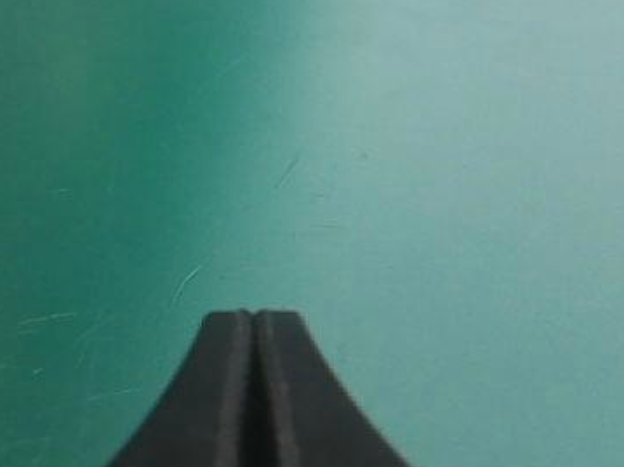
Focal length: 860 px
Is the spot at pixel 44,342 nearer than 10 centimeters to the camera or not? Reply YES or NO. NO.
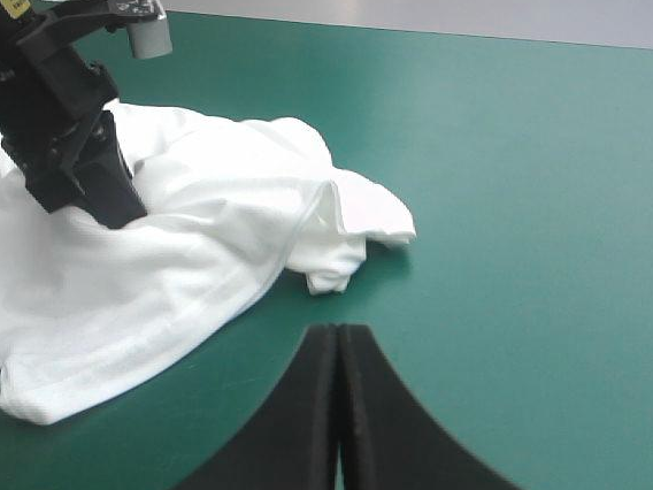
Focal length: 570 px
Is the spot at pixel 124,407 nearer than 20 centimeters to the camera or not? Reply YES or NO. NO.
